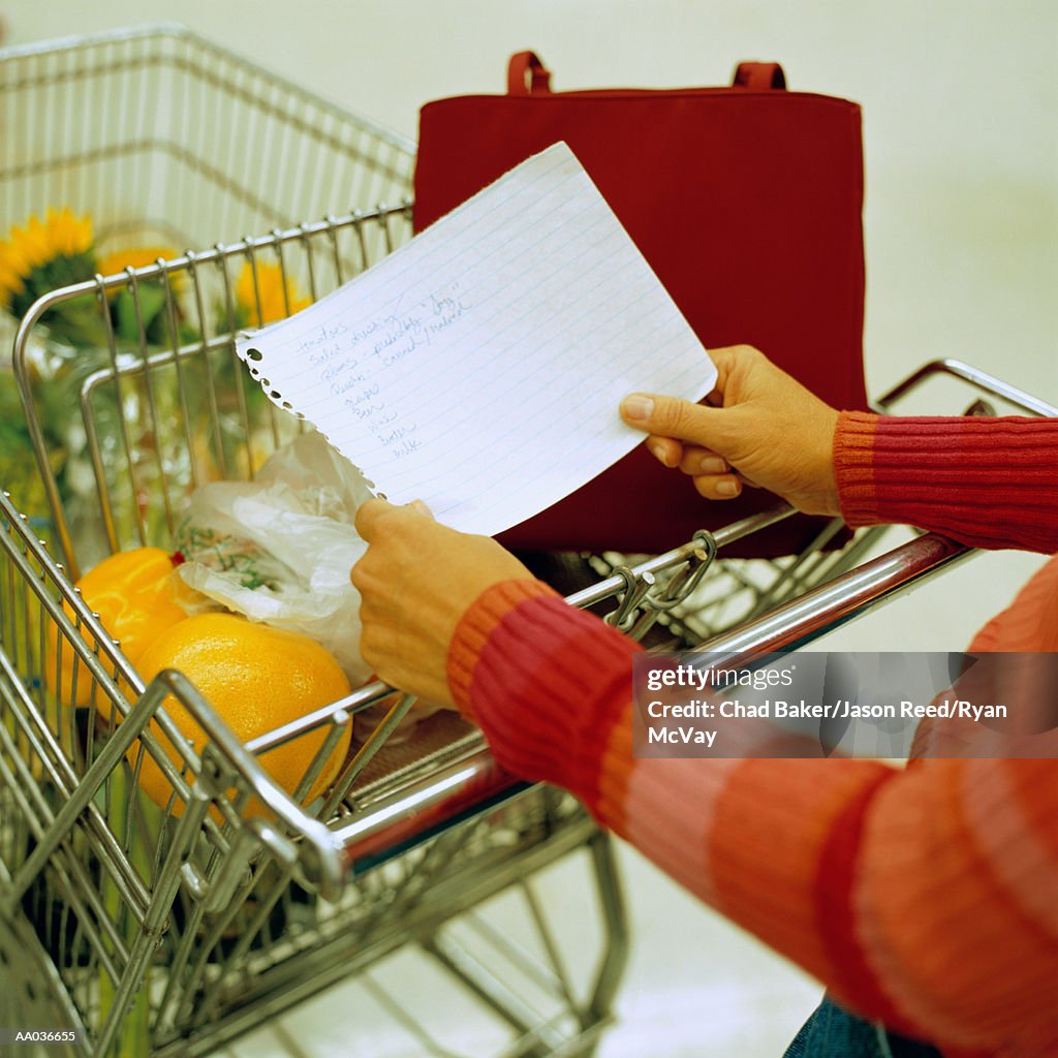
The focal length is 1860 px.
Measured from the camera, the closer of the orange fruit at (248, 694) and pixel (682, 862) is pixel (682, 862).
The photo places the red tote bag at (702, 238) at a depth of 1031 mm.
The depth of the lined notebook paper at (487, 350) is 980 mm.
Pixel (733, 253) has a depth from the camera of 1031 mm.
The camera is separated from the plastic produce bag at (283, 547) by 1010 mm.
